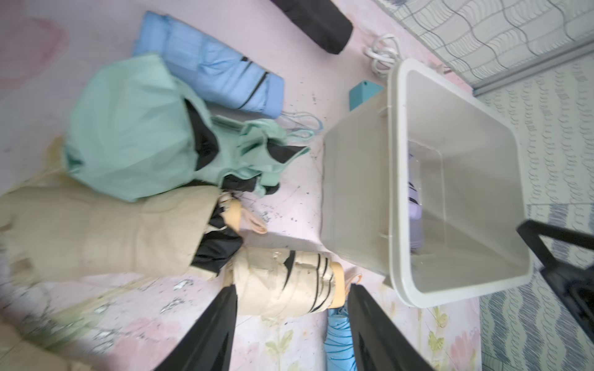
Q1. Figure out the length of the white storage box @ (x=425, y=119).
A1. About 30 centimetres.

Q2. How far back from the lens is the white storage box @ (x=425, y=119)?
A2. About 29 centimetres.

